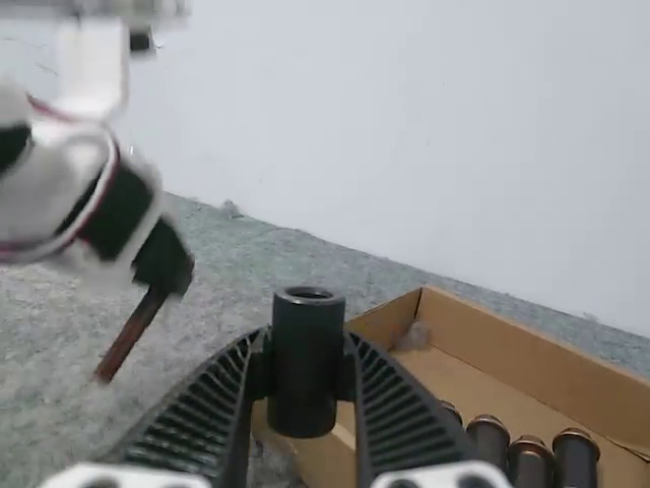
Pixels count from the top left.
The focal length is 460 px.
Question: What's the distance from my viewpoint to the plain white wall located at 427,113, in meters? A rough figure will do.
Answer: 0.45 meters

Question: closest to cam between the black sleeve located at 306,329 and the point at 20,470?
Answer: the black sleeve located at 306,329

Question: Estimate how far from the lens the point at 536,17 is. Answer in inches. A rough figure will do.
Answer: 15 inches

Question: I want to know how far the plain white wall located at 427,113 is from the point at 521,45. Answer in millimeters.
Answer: 97 millimeters

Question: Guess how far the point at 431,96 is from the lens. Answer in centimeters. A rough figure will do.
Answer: 44 centimeters

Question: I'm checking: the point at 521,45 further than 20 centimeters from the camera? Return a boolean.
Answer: true

